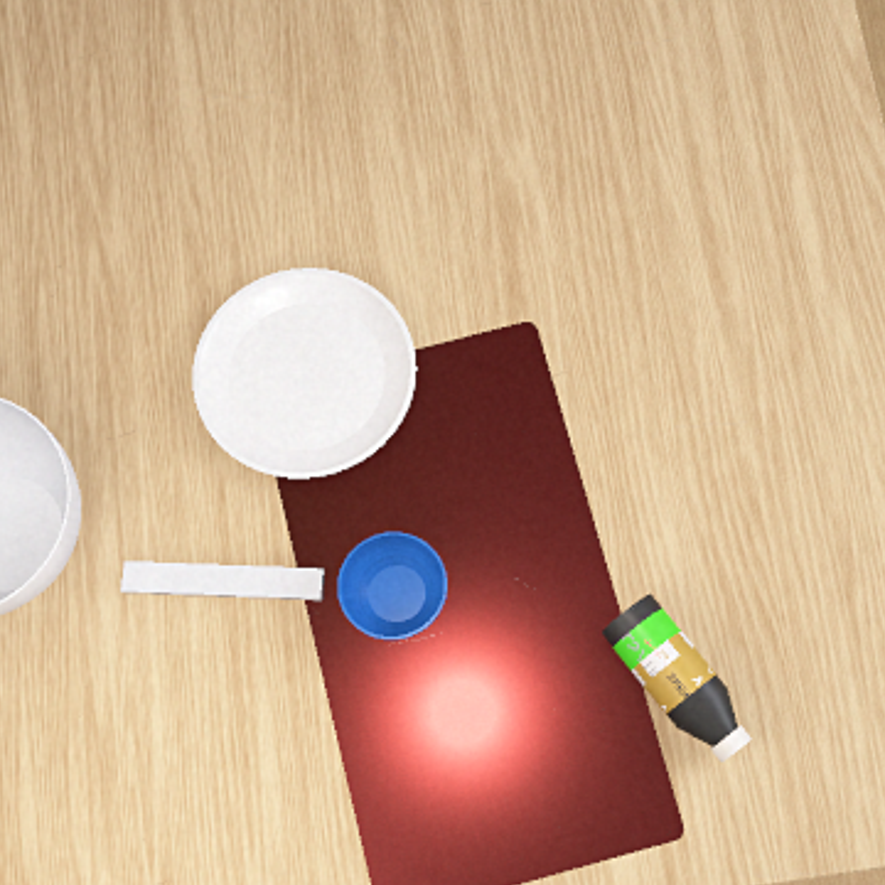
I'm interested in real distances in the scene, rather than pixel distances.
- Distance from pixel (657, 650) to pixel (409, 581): 21.1 centimetres
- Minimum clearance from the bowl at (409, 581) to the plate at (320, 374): 7.2 centimetres
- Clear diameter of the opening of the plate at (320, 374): 17.9 centimetres
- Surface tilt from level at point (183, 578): 1 deg
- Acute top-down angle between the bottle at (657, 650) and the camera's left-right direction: 54 deg
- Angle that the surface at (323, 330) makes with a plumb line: 90 deg
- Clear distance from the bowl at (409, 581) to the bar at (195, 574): 2.5 centimetres
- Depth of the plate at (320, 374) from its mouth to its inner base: 1.1 centimetres
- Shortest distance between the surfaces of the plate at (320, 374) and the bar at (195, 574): 7.5 centimetres
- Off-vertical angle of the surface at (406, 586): 89 deg
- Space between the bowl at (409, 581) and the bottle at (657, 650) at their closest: 12.6 centimetres
